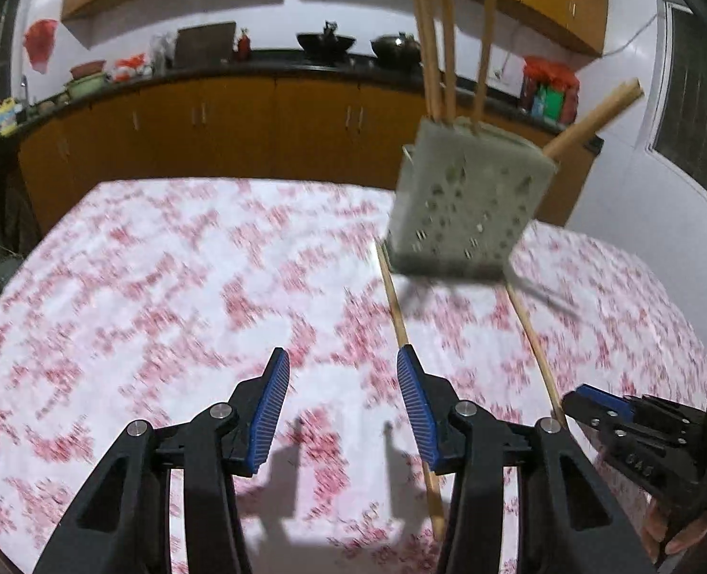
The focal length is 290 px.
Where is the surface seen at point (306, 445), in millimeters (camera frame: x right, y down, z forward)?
(-27, 93, 152)

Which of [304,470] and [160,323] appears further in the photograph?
[160,323]

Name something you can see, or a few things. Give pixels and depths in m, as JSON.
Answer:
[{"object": "white perforated utensil holder", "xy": [464, 199], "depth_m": 0.224}, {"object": "dark counter", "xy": [273, 66], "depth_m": 1.012}, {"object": "tablecloth-covered table", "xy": [154, 280], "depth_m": 0.219}]

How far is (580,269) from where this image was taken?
1.196ft

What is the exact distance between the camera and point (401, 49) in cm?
110.9

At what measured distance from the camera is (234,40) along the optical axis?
1.220 meters

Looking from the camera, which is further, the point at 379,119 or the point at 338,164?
the point at 338,164

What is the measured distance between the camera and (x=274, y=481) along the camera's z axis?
5.21 inches

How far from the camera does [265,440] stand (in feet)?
0.255

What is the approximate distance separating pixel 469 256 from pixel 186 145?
1528 mm

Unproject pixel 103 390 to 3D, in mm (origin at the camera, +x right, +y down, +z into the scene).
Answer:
(-172, 73, 138)

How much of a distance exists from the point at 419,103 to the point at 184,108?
1153mm

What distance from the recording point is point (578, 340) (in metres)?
0.246

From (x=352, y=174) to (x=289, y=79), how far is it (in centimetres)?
58.8

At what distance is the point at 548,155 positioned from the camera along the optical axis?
0.648 feet

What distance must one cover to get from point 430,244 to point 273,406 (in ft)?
0.680

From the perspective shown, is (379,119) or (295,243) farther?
(379,119)

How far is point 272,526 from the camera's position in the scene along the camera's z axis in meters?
0.112
